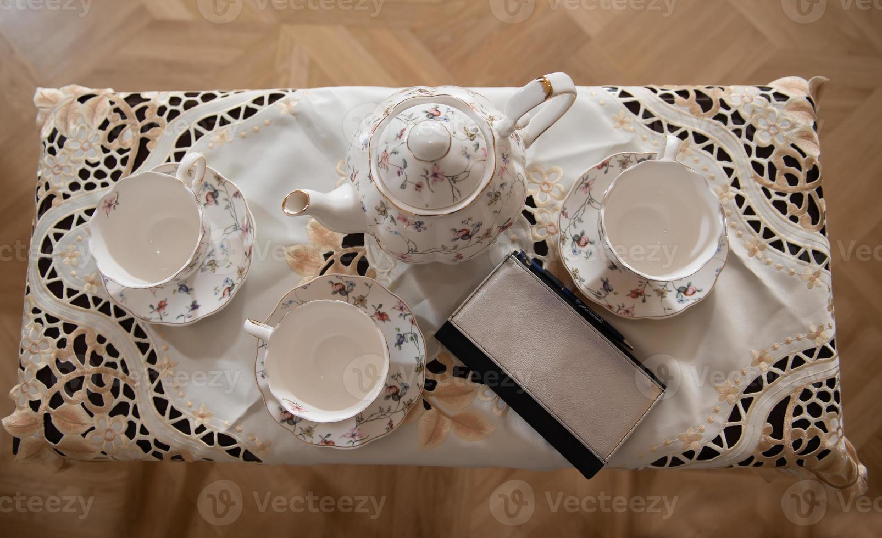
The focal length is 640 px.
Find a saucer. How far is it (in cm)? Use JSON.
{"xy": [399, 363], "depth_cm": 57.1}
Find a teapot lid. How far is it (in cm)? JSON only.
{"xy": [432, 155], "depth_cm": 44.0}
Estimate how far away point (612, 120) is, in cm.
63.4
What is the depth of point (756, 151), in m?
0.624
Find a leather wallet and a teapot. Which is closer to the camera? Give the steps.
Leather wallet: at (552, 364), depth ~ 56.4 cm
Teapot: at (438, 171), depth ~ 44.9 cm
Comparison: 44.9 < 56.4
Answer: teapot
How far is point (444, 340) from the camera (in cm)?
57.3
